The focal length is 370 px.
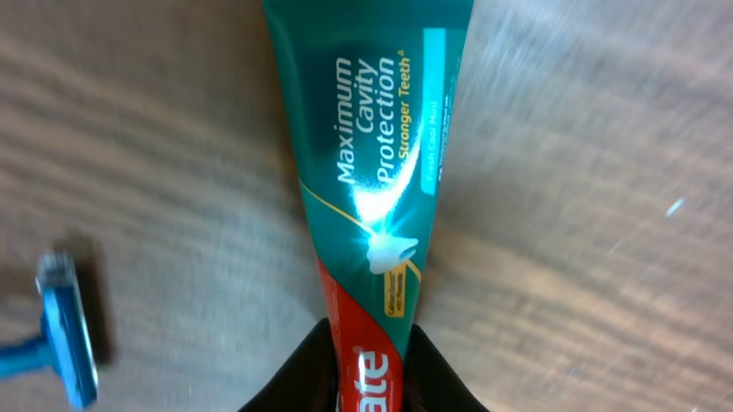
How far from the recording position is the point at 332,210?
0.065m

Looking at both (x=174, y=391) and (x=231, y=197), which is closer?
(x=231, y=197)

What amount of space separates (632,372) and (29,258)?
17.0cm

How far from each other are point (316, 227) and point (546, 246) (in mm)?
58

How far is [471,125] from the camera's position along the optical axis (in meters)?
0.078

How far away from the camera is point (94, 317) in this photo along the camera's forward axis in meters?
0.100

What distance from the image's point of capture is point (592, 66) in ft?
0.238

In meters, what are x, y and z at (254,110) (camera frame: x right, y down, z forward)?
(-0.023, -0.020, 0.076)

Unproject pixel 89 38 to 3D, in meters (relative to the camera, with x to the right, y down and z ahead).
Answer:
(-0.053, -0.032, 0.070)

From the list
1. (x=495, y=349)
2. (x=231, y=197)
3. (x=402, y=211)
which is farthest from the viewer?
(x=495, y=349)

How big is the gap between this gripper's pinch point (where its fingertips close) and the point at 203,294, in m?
0.043

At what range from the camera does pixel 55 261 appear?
91mm

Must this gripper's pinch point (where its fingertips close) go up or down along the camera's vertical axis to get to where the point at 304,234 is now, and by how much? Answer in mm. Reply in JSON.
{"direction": "up", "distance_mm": 27}

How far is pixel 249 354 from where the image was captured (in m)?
0.106

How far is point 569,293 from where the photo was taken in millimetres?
98

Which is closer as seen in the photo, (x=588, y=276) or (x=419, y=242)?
(x=419, y=242)

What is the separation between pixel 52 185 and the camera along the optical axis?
83 millimetres

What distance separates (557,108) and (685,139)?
0.030 metres

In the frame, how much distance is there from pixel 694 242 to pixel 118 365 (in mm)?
160

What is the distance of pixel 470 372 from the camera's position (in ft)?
0.363

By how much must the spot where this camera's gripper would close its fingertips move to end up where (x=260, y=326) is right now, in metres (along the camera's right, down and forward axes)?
(-0.028, -0.001, 0.006)

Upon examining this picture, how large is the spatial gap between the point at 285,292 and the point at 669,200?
0.095 m

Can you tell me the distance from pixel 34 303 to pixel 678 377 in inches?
7.31

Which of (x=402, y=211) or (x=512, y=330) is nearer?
(x=402, y=211)

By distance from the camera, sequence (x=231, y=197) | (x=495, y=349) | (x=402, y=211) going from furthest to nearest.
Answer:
1. (x=495, y=349)
2. (x=231, y=197)
3. (x=402, y=211)

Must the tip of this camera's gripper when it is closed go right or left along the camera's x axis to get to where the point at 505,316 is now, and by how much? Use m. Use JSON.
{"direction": "right", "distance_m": 0.038}

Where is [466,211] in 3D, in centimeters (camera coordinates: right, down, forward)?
(2.3, 0.1, 8.7)
